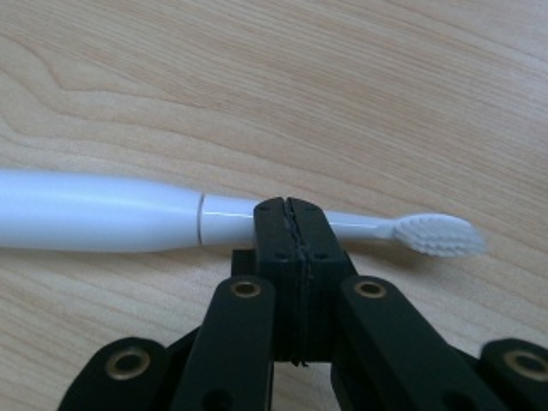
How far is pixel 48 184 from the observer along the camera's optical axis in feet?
0.36

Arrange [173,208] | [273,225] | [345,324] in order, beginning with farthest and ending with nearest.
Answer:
1. [173,208]
2. [273,225]
3. [345,324]

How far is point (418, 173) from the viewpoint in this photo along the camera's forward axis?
5.40 inches

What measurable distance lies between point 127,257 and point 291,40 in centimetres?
11.1

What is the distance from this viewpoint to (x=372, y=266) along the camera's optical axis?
11.6cm

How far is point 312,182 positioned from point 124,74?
89mm

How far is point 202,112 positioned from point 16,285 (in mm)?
88

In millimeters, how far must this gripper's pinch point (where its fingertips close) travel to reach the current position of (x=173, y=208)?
34

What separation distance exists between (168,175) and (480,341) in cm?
11.4

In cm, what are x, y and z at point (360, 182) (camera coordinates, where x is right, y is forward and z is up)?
(3.1, 13.5, 0.8)

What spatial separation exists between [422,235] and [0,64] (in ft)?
0.57

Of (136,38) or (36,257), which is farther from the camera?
(136,38)

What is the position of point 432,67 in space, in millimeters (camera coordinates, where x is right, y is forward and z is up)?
(65, 157, 57)

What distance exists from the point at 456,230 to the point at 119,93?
0.13m

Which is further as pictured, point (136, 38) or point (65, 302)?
point (136, 38)

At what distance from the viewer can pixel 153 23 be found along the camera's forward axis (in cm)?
16.1

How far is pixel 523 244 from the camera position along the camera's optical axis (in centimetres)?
12.9

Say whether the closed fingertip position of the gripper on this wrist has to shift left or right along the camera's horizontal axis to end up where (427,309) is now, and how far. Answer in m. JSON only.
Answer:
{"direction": "right", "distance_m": 0.045}

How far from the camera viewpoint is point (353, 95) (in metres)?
0.15

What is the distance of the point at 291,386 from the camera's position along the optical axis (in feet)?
0.35

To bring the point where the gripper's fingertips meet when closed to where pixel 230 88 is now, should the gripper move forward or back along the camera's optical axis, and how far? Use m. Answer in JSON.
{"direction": "forward", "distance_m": 0.036}

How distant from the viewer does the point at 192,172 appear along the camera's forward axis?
0.439ft

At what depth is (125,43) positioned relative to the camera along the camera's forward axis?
0.16 meters

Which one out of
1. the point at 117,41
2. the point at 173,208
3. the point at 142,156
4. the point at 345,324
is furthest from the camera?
the point at 117,41

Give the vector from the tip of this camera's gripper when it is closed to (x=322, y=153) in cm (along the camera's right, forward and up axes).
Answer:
(1.5, 2.6, 2.6)

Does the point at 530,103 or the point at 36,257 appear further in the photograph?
the point at 530,103

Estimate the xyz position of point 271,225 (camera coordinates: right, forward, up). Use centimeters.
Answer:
(-0.1, 8.9, -0.5)
